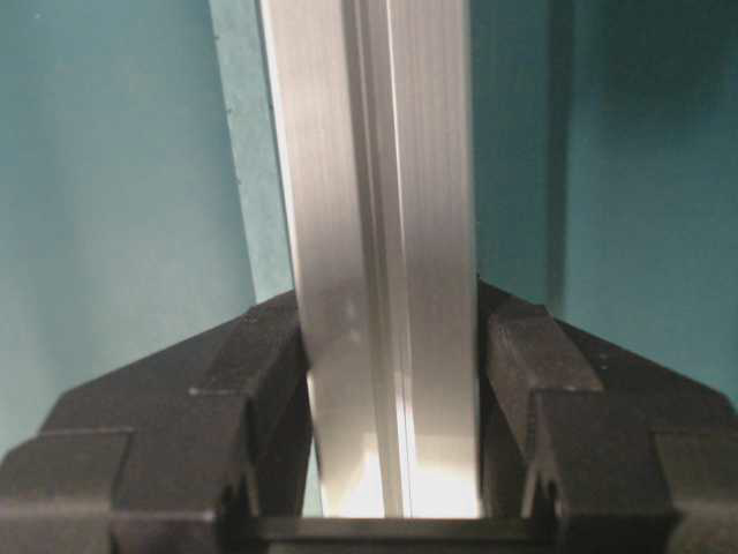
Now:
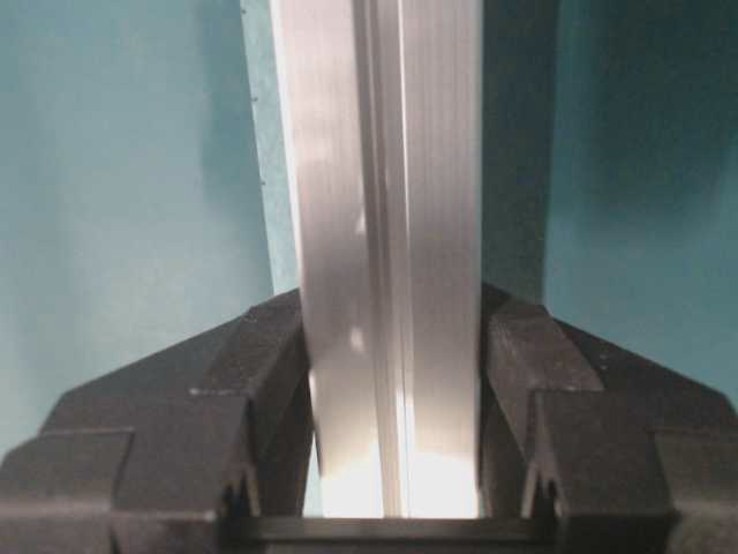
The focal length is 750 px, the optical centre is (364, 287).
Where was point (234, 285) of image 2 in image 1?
[218, 269]
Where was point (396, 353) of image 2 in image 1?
moved
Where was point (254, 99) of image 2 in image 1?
[229, 111]
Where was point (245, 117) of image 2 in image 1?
[221, 126]
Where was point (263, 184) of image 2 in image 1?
[239, 183]
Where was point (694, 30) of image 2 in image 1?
[591, 44]
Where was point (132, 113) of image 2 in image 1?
[127, 125]
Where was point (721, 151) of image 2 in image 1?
[621, 144]
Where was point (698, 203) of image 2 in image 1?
[606, 189]
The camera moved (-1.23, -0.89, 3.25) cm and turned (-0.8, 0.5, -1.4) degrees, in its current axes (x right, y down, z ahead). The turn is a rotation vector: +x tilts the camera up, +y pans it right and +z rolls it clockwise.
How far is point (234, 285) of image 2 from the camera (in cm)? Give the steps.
Match in image 1: (218, 269)
Lens distortion: small
Corrected for the turn = (218, 269) rotated by (0.8, -0.5, 1.4) degrees = (212, 255)
Disparity in y = 255 - 285 = -30 px
Pixels from centre = 255 - 287 = -32 px
Depth = (focal length * move down - pixels from centre * move ahead) / disparity = (750 * (-0.89) - (-32) * 3.25) / (-30) = (-667.5 - (-104)) / (-30) = -563.5 / (-30) = 18.8 cm
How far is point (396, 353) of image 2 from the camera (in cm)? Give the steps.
Match in image 1: it moved, so can't triangulate
Estimated depth ≈ 12.4 cm
